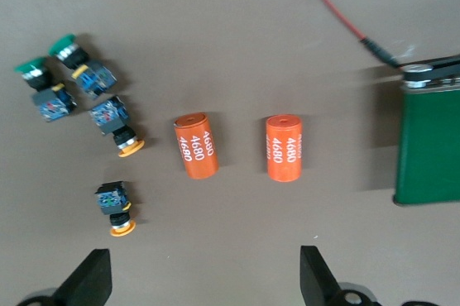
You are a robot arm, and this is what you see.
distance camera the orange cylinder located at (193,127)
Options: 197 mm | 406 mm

406 mm

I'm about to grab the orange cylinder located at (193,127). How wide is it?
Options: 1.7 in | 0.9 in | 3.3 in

1.7 in

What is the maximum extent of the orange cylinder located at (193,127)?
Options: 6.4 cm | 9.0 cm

9.0 cm

